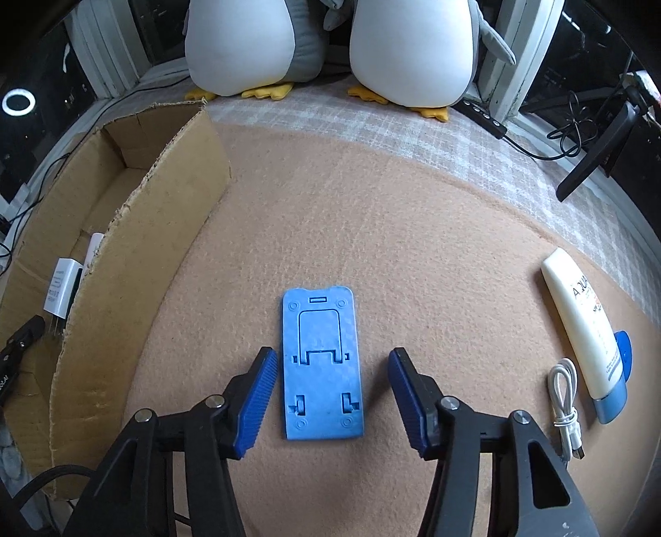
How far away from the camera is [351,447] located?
0.361 ft

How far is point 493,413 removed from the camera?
4.45 inches

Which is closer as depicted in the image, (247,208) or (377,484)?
(377,484)

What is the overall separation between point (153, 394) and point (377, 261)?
0.16 metres

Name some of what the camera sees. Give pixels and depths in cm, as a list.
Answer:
- blue phone stand (322, 363): 11.9 cm

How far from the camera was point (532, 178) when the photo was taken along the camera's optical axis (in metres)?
0.18

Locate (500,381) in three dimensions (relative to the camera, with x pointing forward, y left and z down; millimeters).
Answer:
(119, -99, 56)

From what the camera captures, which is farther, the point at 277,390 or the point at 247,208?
the point at 247,208

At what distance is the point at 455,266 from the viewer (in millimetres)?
144

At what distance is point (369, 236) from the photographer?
0.493 ft

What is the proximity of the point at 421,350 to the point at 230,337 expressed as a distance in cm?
10.3

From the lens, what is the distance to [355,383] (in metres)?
0.12

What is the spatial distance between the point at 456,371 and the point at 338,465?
0.263 ft

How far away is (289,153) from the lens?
176 mm

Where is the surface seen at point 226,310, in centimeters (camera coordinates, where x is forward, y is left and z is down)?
(13.4, 5.9, 1.3)

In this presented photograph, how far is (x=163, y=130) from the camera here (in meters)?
0.13

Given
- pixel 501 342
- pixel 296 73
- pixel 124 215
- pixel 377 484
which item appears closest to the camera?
pixel 124 215

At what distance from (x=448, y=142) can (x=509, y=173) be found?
6.7 cm
